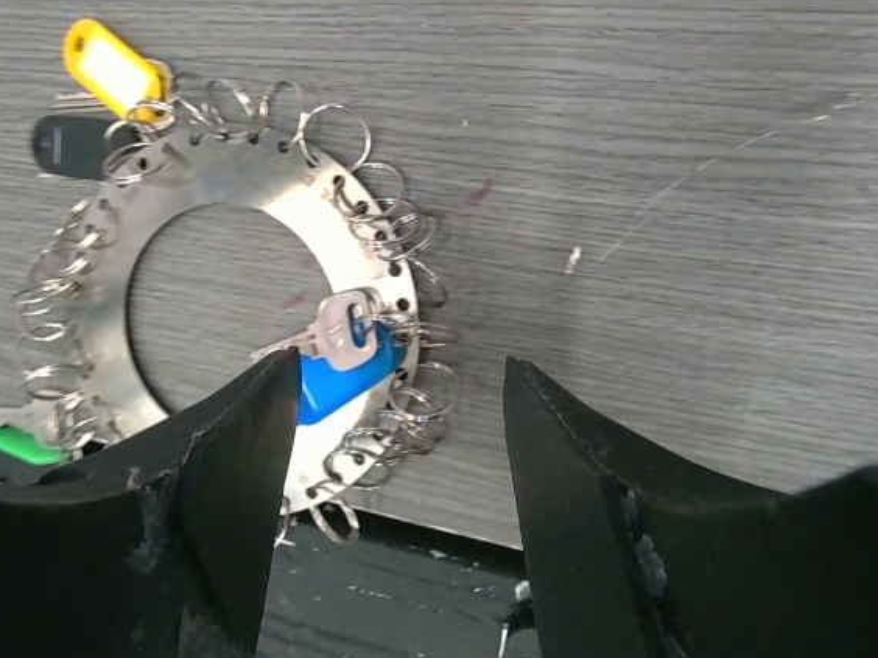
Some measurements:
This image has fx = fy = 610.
If the yellow-headed key at [101, 61] were nudged away from the picture's centre line, which way would it travel, right or left?
left

Nudge the blue-tagged key at [330, 388] a little leftward in the picture: are the yellow-headed key at [101, 61] and the blue-tagged key at [330, 388] then closer together or further apart?
closer together

